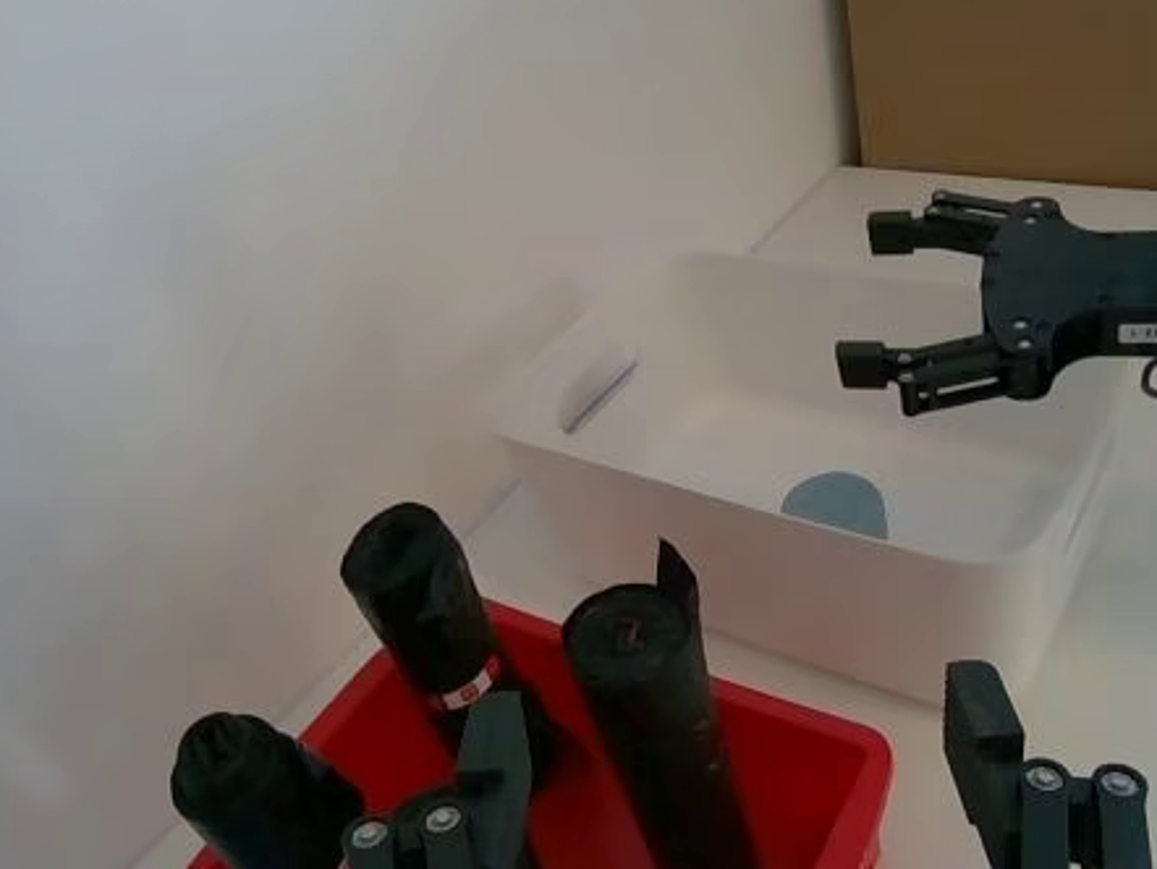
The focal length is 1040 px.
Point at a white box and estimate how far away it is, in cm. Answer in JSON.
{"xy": [679, 412], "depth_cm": 68.5}
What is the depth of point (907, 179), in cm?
93.5
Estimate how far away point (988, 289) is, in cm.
38.7
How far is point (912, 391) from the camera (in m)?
0.380
